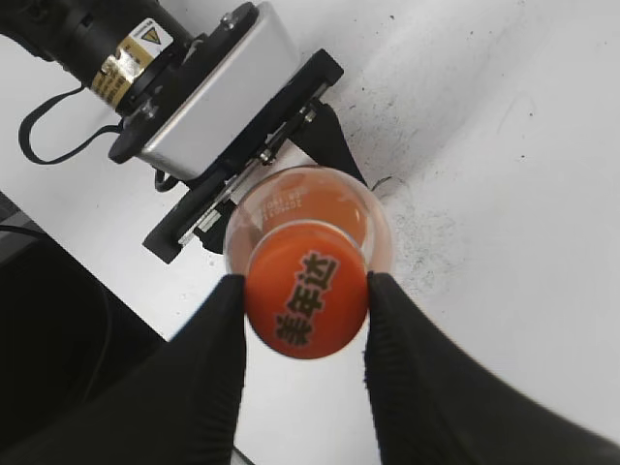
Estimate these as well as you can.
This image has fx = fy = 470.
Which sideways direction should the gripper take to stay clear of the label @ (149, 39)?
right
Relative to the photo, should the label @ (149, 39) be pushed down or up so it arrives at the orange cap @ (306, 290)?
down
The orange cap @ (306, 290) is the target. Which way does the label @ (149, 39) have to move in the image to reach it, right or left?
right
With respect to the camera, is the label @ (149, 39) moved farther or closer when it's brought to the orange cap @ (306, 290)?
closer
